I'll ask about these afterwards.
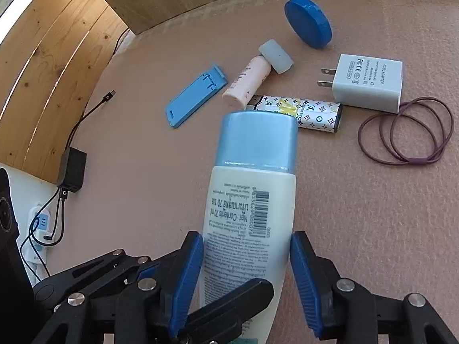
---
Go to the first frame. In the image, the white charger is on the right.
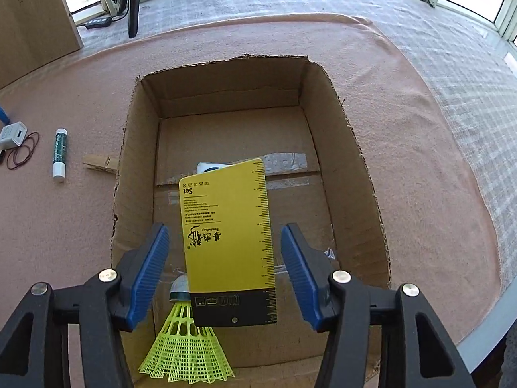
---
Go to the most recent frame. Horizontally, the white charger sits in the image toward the left.
